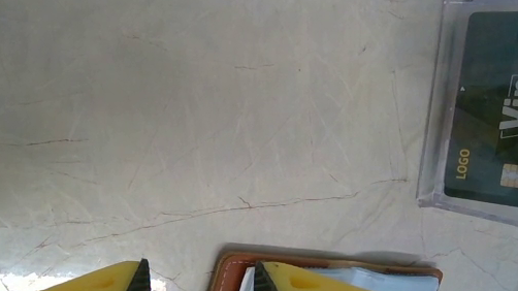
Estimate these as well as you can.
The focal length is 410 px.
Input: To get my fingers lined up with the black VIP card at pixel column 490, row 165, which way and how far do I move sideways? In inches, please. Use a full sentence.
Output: To line the gripper up with the black VIP card at pixel column 490, row 165, it needs to move 5.3 in right.
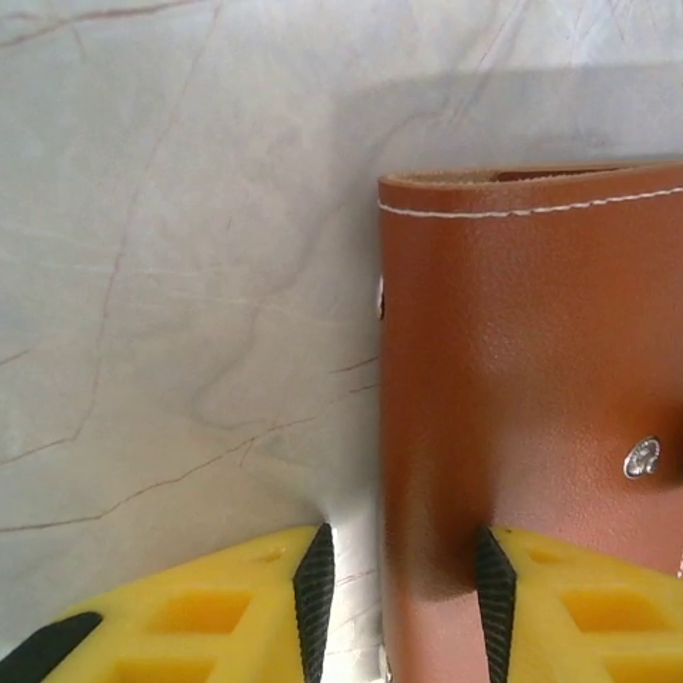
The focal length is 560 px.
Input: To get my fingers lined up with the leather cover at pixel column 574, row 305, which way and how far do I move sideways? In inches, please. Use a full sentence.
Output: To line the gripper up with the leather cover at pixel column 574, row 305, it needs to move 1.0 in right.
